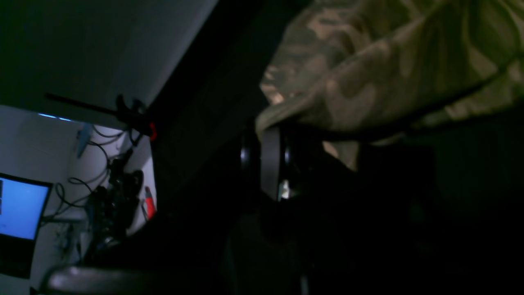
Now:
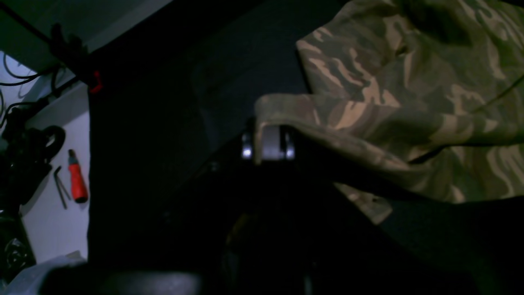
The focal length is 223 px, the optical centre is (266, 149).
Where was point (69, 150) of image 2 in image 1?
[145, 187]
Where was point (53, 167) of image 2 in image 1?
[140, 200]
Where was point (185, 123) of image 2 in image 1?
[201, 158]
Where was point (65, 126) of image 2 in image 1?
[142, 168]
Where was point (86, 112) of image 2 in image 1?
[150, 156]
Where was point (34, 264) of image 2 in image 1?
hidden
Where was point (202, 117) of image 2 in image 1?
[210, 151]
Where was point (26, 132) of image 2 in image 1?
[121, 177]
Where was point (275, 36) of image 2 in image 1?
[251, 63]
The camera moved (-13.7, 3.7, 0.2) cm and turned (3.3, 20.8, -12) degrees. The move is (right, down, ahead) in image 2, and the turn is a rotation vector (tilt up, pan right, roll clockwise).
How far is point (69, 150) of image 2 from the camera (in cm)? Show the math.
In image 1: (145, 187)
Lens distortion: small
Corrected for the turn = (145, 187) rotated by (-3.3, -20.8, 12) degrees = (-5, 170)
Disparity in x = -5 − 69 = -74 px
Pixels from centre = -5 − 266 = -271 px
Depth = (focal length × move right − pixels from centre × move ahead) ÷ disparity = (223 × (-13.7) − (-271) × 0.2) ÷ (-74) = (-3055.1 − (-54.2)) ÷ (-74) = -3000.9 ÷ (-74) = 40.6 cm
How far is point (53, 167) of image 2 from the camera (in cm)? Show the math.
In image 1: (140, 200)
Lens distortion: small
Corrected for the turn = (140, 200) rotated by (-3.3, -20.8, 12) degrees = (-20, 187)
Disparity in x = -20 − 53 = -73 px
Pixels from centre = -20 − 266 = -286 px
Depth = (focal length × move right − pixels from centre × move ahead) ÷ disparity = (223 × (-13.7) − (-286) × 0.2) ÷ (-73) = (-3055.1 − (-57.2)) ÷ (-73) = -2997.9 ÷ (-73) = 41.1 cm
